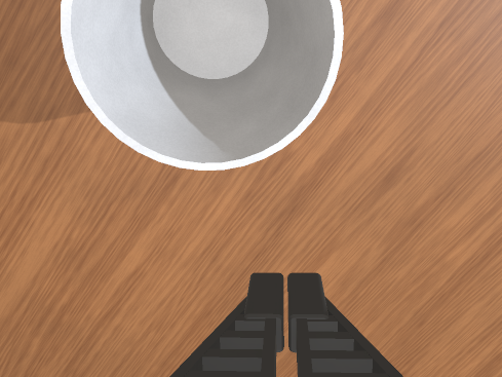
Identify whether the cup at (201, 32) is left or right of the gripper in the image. The cup at (201, 32)? left.
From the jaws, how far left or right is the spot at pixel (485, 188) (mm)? Maybe 129 mm right.
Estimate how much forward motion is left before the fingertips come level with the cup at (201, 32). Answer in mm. The cup at (201, 32) is 109 mm ahead.
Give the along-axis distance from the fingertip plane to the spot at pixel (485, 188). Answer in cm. Roughly 16.0 cm.
